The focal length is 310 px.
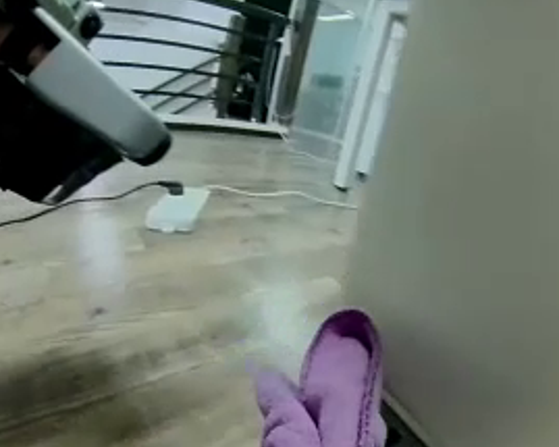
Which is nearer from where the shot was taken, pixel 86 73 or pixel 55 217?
pixel 86 73

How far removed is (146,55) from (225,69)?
81.9cm

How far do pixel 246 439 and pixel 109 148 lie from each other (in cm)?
23.1

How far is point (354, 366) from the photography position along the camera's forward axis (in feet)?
0.37

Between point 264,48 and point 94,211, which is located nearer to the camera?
point 94,211

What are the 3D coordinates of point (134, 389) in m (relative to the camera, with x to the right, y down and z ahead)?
(-0.140, 0.145, 0.256)

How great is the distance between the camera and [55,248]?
49.3 cm

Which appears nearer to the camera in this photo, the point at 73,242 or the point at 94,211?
the point at 73,242

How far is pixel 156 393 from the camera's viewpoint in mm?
256

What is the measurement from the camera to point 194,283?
444 millimetres

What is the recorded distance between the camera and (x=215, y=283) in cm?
45.0

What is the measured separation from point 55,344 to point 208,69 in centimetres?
326.4

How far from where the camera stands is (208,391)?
26.5 centimetres

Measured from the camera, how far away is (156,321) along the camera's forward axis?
355mm

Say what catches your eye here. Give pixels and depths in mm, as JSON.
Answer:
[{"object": "purple microfiber cloth", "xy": [329, 418], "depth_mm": 93}, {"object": "wood-plank floor", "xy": [77, 369], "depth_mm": 269}]

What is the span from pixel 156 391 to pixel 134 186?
722 mm

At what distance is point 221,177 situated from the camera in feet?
3.56

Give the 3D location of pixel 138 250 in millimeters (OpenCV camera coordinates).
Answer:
(-236, 37, 518)
